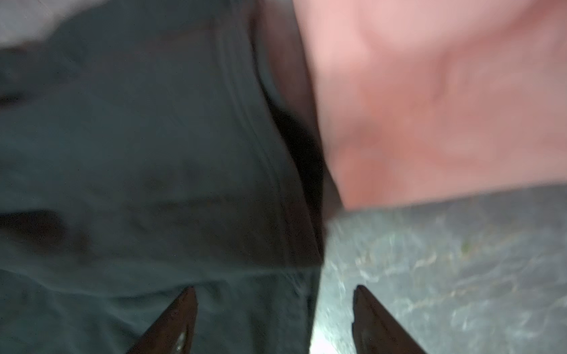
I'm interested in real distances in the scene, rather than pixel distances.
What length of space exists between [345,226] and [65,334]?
230mm

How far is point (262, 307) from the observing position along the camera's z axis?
0.557ft

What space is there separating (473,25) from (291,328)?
201 millimetres

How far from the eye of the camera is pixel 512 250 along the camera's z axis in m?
0.146

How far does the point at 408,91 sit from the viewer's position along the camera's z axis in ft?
0.413

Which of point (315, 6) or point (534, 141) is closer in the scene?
point (534, 141)

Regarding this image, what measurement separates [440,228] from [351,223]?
5.5cm

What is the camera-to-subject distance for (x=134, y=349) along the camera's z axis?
0.205ft

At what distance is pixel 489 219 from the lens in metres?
0.149

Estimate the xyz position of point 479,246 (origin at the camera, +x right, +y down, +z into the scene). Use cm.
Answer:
(12.1, 4.1, 15.0)

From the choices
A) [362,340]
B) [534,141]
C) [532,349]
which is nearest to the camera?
[362,340]

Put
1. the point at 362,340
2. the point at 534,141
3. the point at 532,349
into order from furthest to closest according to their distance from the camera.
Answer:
the point at 532,349 > the point at 534,141 > the point at 362,340

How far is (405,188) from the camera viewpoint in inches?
4.94

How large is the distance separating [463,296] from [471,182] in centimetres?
7.7

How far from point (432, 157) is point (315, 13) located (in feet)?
0.352

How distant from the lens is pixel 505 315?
0.479 feet

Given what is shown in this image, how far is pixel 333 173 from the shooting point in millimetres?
143

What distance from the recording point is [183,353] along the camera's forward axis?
0.083 m

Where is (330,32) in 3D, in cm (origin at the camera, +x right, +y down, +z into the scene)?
(2.8, -8.3, 13.9)

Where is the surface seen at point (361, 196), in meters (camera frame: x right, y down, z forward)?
(0.043, 0.010, 0.131)

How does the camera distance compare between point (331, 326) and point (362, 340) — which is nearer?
point (362, 340)

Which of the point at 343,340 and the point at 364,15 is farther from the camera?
the point at 343,340

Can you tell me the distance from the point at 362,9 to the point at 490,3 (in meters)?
0.059
